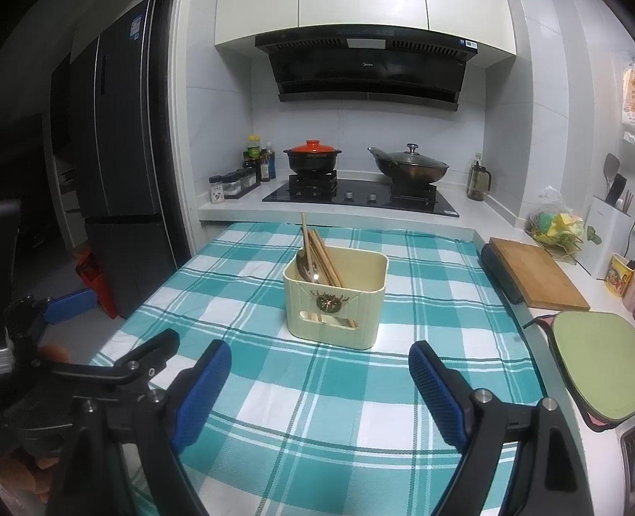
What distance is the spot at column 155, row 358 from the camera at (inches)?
4 inches.

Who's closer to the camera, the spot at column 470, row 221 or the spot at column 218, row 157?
The spot at column 470, row 221.

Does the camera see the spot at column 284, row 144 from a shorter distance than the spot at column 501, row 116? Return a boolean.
False

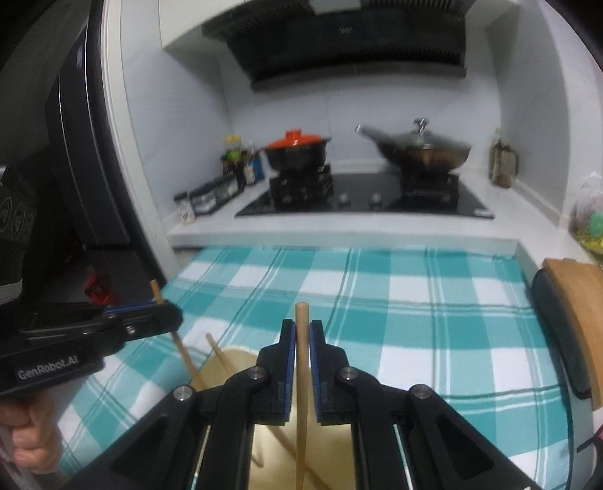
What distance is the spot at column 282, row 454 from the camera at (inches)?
7 inches.

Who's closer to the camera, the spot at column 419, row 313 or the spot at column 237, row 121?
The spot at column 419, row 313.

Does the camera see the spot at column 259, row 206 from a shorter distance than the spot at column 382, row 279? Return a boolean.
False

